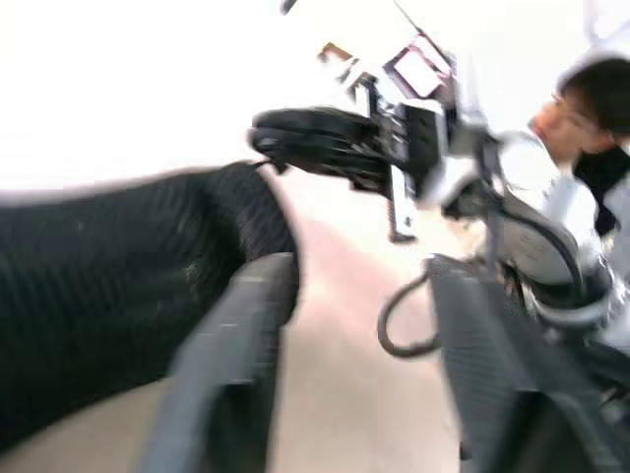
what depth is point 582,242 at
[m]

0.277

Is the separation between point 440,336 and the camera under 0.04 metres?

no

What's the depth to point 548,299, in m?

0.321

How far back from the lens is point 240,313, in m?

0.072

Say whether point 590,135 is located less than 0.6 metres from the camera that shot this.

no

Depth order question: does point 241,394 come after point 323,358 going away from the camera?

no

